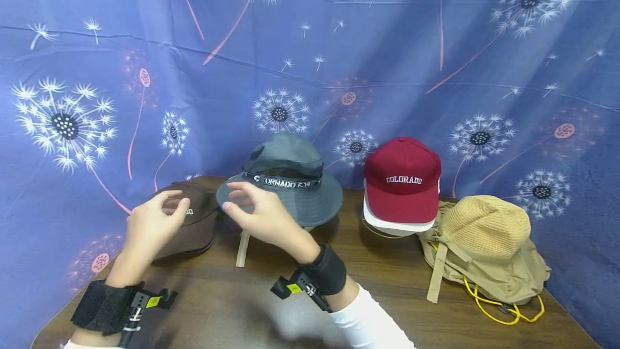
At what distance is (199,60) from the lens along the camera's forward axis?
61.7 centimetres

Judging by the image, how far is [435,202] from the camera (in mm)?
542

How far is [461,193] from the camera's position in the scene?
847 millimetres

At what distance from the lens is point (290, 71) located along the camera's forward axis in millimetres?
617

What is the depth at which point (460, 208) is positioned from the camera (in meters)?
0.59

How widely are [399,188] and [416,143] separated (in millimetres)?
131

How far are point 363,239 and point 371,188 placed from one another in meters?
0.17

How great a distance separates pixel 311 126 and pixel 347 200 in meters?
0.32

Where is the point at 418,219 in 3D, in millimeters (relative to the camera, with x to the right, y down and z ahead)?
(268, 116, 527)

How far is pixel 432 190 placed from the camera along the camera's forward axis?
543mm

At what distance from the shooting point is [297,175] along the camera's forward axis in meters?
0.51

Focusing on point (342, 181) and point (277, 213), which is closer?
point (277, 213)

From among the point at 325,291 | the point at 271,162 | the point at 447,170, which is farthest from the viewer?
the point at 447,170

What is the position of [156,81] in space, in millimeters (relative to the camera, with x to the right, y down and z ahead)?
(-378, -265, 575)

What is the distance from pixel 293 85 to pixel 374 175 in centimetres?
35.9

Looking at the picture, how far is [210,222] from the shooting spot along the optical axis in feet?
1.97

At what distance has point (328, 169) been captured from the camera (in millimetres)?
811

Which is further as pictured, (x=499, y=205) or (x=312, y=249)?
(x=499, y=205)

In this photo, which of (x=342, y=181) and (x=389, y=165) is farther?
(x=342, y=181)

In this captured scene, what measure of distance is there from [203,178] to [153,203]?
496 millimetres

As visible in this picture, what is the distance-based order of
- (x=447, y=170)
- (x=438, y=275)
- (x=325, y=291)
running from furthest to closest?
1. (x=447, y=170)
2. (x=438, y=275)
3. (x=325, y=291)

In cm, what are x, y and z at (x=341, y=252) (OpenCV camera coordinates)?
(9.5, 21.8, 56.8)

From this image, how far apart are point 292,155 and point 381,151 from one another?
0.24 meters
